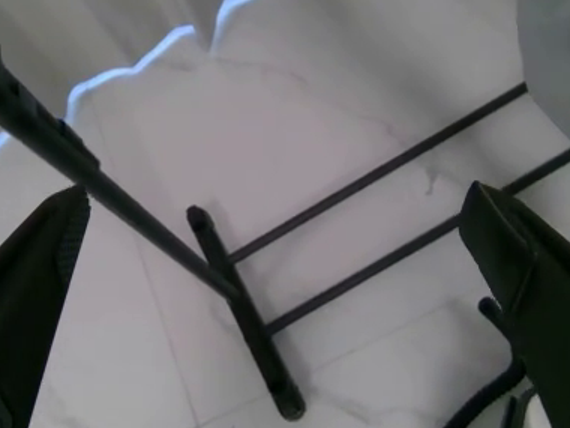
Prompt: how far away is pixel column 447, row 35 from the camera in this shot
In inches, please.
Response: 38.2

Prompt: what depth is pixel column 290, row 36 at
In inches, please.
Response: 41.6

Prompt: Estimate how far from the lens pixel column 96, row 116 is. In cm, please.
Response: 108.5

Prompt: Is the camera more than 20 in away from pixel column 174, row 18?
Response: Yes

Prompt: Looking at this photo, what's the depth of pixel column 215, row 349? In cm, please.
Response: 81.0

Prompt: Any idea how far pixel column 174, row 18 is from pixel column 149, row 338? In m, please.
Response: 0.692

